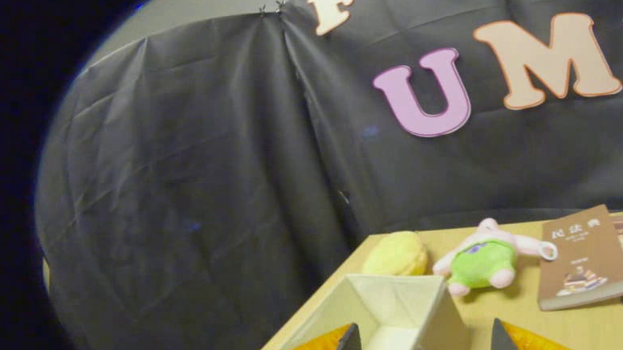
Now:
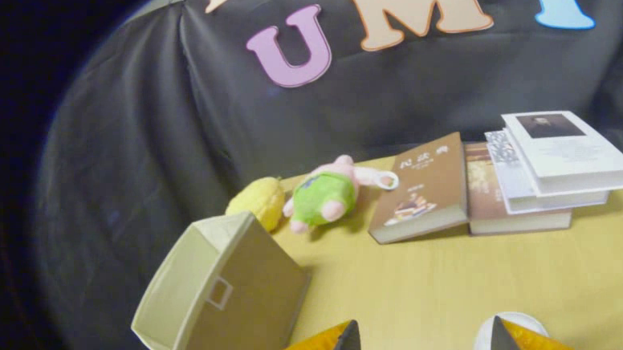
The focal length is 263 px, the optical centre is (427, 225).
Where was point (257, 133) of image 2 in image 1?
[382, 178]
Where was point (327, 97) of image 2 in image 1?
[462, 151]
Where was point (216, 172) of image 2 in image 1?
[335, 211]
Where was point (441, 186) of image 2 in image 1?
[605, 261]
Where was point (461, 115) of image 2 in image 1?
[594, 181]
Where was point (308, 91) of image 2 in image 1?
[442, 143]
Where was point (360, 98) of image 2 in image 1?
[499, 157]
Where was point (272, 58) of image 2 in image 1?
[404, 101]
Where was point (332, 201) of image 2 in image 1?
[504, 270]
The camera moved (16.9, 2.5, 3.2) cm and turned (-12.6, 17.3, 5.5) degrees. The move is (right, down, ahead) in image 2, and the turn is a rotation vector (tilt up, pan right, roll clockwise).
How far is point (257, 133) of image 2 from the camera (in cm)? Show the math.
Same point in image 1: (382, 178)
Lens distortion: too large to triangulate
Estimated depth ~ 79.9 cm
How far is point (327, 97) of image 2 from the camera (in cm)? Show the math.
Same point in image 1: (462, 151)
Lens distortion: too large to triangulate
Estimated depth ~ 71.7 cm
